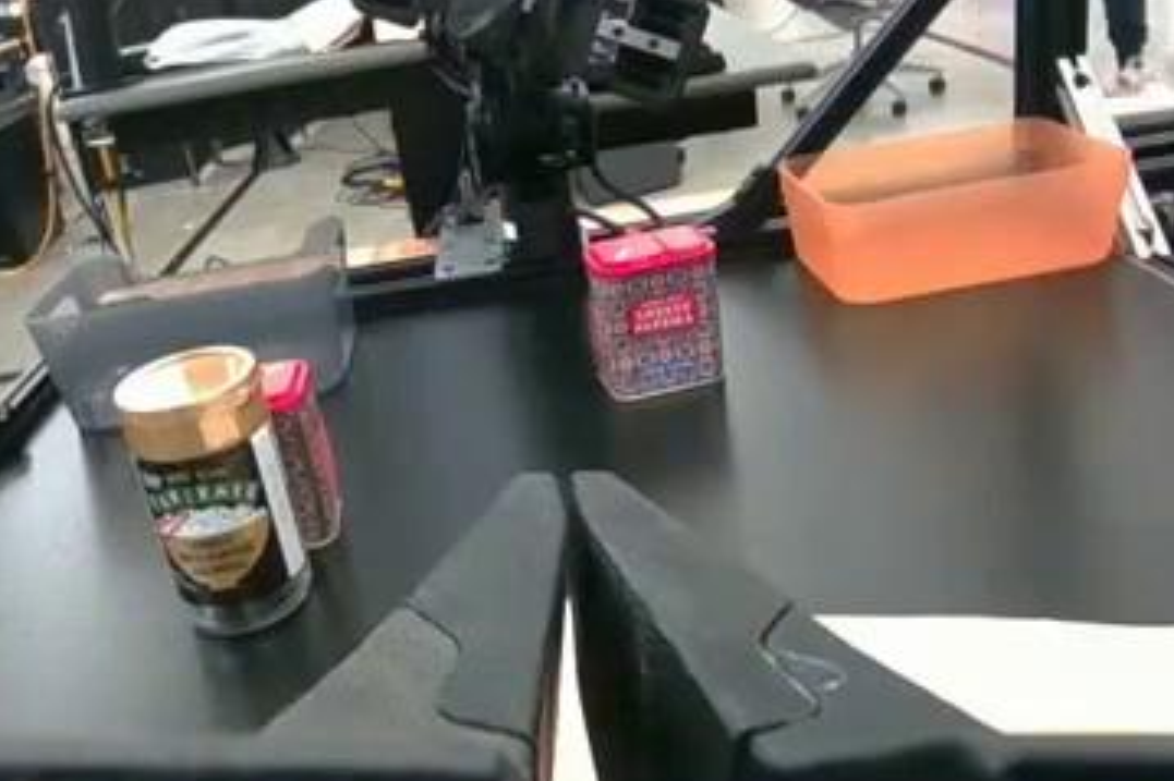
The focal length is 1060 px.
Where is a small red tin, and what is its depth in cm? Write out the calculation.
Location: (649, 269)
Edges: (647, 232), (660, 395)
Size in pixels = √((660 − 647)² + (395 − 232)²) = 164 px
Actual size ≈ 9.0 cm
Distance = focal length × actual size ÷ size in pixels = 1060 × 9.0 ÷ 164 = 58.2 cm
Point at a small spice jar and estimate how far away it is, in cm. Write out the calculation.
Location: (201, 436)
Edges: (177, 354), (251, 632)
Size in pixels = √((251 − 177)² + (632 − 354)²) = 288 px
Actual size ≈ 12.3 cm
Distance = focal length × actual size ÷ size in pixels = 1060 × 12.3 ÷ 288 = 45.3 cm
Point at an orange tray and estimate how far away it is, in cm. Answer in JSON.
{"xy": [969, 207], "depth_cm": 62.9}
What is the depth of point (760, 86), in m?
1.07
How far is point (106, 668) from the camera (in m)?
0.45
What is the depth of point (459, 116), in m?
1.09
